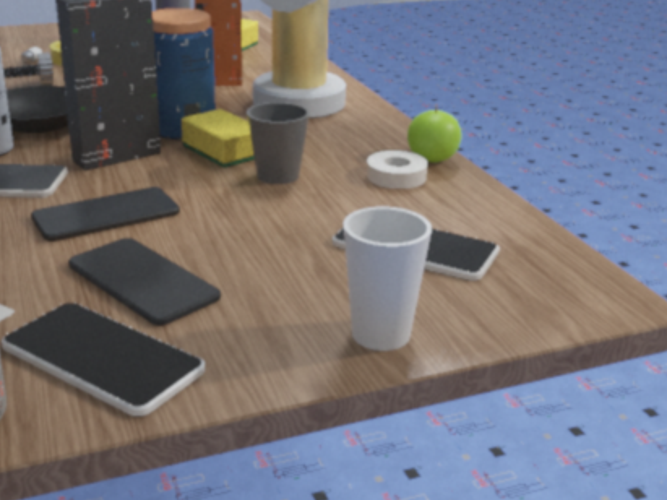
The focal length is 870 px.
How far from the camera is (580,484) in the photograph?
5.954 feet

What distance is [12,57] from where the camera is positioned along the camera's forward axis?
56.20 inches

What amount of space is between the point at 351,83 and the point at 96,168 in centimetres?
47.9

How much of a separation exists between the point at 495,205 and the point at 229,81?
0.53 metres

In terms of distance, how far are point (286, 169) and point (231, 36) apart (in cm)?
38.9

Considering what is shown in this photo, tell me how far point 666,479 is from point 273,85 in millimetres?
1213

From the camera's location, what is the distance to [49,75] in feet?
4.18

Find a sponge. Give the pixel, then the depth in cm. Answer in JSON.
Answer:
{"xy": [218, 137], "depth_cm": 101.7}

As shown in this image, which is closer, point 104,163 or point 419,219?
point 419,219

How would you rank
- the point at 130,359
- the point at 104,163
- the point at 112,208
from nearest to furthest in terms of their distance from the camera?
the point at 130,359 < the point at 112,208 < the point at 104,163

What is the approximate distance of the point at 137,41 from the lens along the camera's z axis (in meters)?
0.98

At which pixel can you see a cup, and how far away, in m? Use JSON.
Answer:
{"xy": [385, 273], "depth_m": 0.661}

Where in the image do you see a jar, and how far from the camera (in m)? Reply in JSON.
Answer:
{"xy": [182, 67], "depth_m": 1.057}

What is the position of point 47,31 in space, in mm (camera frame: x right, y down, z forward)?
(-530, -404, 1589)

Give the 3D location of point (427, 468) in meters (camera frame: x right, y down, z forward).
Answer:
(0.195, 0.452, 1.842)

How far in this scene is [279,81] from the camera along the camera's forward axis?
3.941 feet

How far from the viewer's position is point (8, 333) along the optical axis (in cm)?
69.2

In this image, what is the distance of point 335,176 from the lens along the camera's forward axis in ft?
3.33

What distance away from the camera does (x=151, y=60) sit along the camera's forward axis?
1004 millimetres
